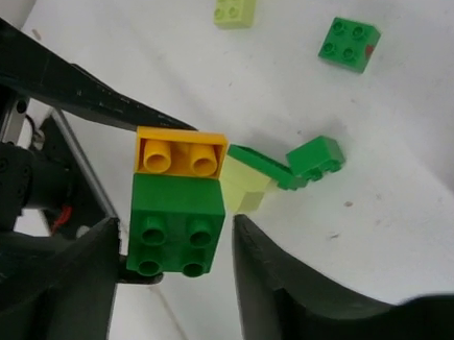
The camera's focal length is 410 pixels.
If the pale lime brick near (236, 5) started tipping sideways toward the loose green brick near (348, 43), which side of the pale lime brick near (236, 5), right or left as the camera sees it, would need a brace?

right

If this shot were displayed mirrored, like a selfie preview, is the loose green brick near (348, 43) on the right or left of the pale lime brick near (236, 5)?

left

